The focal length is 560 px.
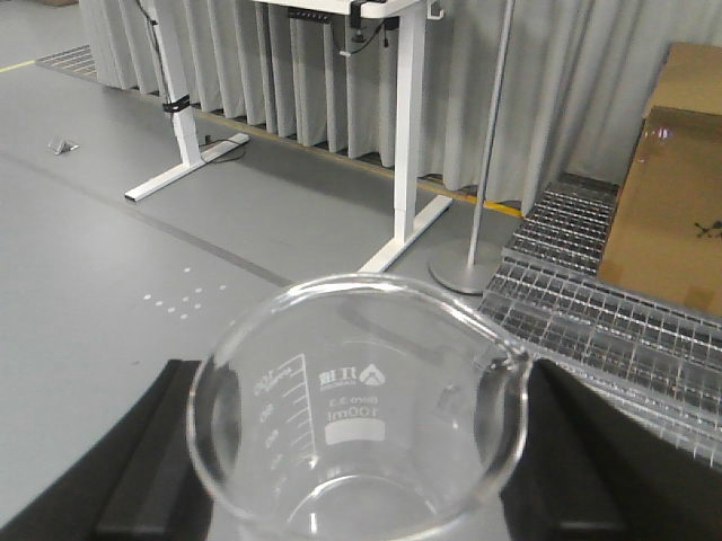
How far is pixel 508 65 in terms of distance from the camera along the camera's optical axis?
6.085 feet

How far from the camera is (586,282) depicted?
4.871ft

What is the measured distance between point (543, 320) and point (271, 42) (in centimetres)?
162.1

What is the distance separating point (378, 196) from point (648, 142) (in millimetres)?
1141

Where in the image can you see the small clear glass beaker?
(355, 426)

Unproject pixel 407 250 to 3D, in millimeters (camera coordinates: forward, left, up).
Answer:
(1930, -161, 4)

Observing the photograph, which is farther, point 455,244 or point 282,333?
point 455,244

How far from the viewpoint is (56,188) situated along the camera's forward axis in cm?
228.0

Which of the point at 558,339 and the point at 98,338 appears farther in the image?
the point at 98,338

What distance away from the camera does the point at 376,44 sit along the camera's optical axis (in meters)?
2.06

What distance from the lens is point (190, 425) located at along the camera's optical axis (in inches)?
3.96

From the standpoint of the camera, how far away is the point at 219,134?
8.714ft

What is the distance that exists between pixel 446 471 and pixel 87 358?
1617 millimetres

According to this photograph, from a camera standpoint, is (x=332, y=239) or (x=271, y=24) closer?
(x=332, y=239)

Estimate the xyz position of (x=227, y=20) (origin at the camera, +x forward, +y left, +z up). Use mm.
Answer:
(2481, 593, 1026)

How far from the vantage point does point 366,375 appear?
14.5 centimetres

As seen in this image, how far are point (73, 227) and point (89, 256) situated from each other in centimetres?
22.0

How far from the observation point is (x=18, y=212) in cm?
213.5
